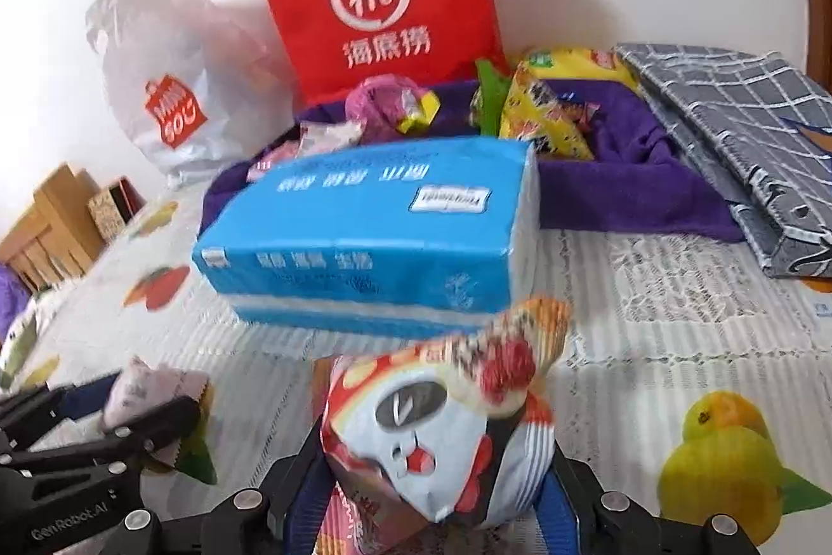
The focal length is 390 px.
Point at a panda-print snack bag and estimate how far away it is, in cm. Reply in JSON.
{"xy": [443, 427], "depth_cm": 8.4}
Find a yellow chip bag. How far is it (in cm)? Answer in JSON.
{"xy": [535, 117], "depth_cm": 20.3}
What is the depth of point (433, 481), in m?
0.082
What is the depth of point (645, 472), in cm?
10.8
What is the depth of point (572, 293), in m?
0.169
